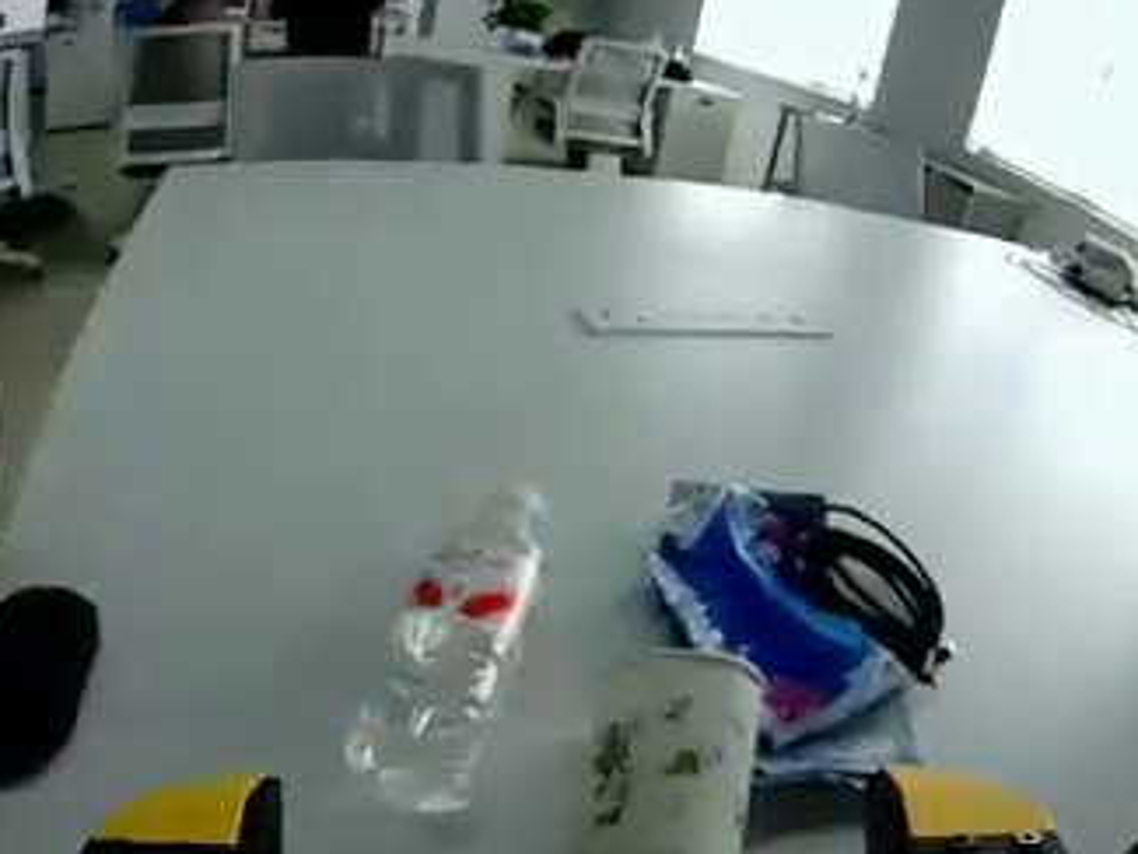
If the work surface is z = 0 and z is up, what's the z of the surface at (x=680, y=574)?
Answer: around 1.0 inches
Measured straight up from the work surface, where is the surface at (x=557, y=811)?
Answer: around 0.0 inches
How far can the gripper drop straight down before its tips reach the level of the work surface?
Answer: around 6.3 inches
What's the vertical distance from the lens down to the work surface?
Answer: around 10.7 inches
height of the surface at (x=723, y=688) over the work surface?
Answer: around 2.6 inches
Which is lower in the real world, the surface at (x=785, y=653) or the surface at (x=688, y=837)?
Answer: the surface at (x=785, y=653)
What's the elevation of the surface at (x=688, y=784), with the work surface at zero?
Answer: around 2.2 inches
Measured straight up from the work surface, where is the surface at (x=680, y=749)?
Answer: around 2.3 inches
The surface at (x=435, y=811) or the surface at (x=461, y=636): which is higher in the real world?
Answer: the surface at (x=461, y=636)
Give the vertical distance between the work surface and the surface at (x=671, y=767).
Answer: around 2.2 inches
